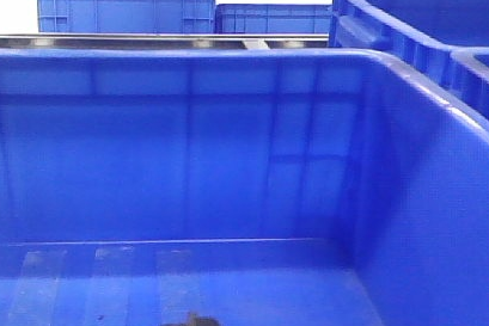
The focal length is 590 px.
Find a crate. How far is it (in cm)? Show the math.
Pixel: (69, 6)
Endpoints: (38, 7), (214, 7)
Span in pixels = 214 - 38 = 176 px
Actual span ~ 43.1 cm
Distance = focal length * actual span / span in pixels = 590 * 43.1 / 176 = 144.5 cm
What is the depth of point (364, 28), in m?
0.607
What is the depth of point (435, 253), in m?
0.341
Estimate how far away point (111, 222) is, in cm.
48.2
